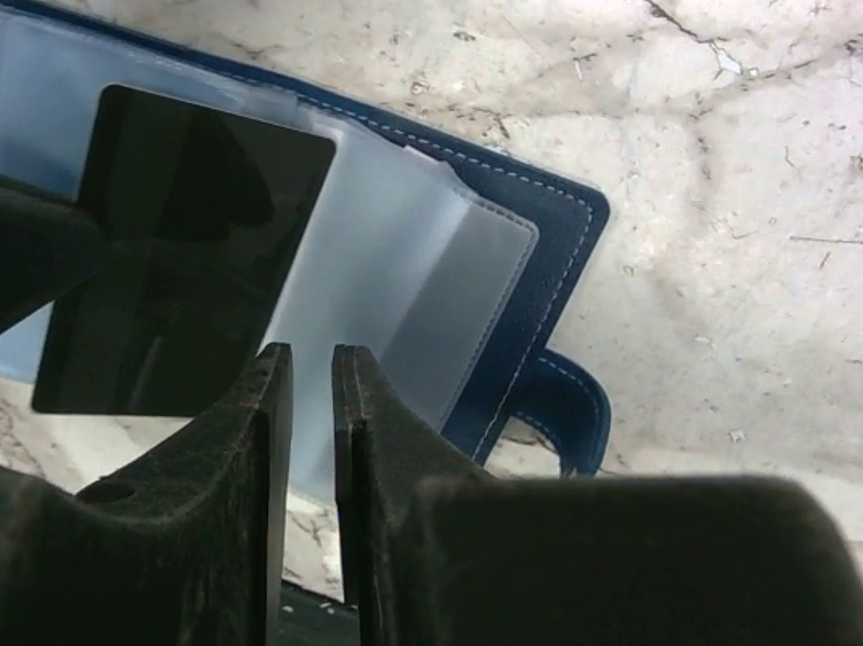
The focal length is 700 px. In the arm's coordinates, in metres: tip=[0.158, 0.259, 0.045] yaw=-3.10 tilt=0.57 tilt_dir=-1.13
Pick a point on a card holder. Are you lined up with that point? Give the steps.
Card holder: at (510, 384)
Spot straight below the gripper: (345, 308)
Offset right in the picture: about 0.041 m
Offset up in the picture: about -0.019 m
Picture right, in the arm's axes = (cos(yaw), sin(yaw)) = (cos(-3.10), sin(-3.10)) = (-0.999, -0.042)
Picture up, in the arm's axes = (-sin(yaw), cos(yaw)) = (0.042, -0.999)
Move = offset right * picture right + offset up * picture up = 0.041 * (-0.999, -0.042) + (-0.019) * (0.042, -0.999) = (-0.042, 0.017) m
Goal = tip + move = (0.158, 0.259) + (-0.042, 0.017) = (0.116, 0.276) m
Distance to move = sqrt((-0.042)^2 + 0.017^2) = 0.045 m
Lined up (within 0.02 m)? 0.045 >= 0.02, so no
